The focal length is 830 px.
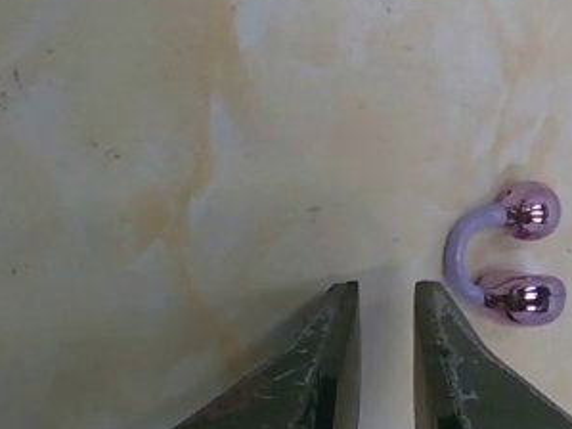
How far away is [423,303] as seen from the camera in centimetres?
13.4

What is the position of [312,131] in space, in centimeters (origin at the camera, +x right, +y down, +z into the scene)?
(0.5, -1.4, 14.1)

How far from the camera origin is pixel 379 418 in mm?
166

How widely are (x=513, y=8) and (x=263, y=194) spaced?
0.07 m

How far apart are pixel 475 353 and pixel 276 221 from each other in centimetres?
4.5

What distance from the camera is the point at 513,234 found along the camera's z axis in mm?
174

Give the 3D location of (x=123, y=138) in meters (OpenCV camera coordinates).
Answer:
(-0.023, -0.011, 0.123)

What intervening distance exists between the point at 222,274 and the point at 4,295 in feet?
0.11

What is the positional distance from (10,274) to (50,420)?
0.02 meters

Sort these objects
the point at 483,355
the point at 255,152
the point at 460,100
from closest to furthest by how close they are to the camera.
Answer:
the point at 483,355
the point at 255,152
the point at 460,100

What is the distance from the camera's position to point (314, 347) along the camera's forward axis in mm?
113

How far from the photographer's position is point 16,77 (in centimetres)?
11.3

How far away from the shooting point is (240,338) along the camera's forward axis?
0.466ft

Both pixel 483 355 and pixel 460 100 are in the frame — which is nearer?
pixel 483 355

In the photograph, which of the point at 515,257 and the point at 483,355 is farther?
the point at 515,257

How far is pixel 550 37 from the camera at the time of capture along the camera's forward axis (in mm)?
170

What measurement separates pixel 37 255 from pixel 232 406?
4.2 cm

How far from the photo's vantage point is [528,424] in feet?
0.28

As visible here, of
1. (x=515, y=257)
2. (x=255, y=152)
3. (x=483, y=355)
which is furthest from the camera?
(x=515, y=257)

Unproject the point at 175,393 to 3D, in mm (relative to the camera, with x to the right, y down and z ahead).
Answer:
(-17, 29, 137)

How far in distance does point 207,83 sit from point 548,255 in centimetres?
9.6

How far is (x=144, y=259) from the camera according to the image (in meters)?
0.13
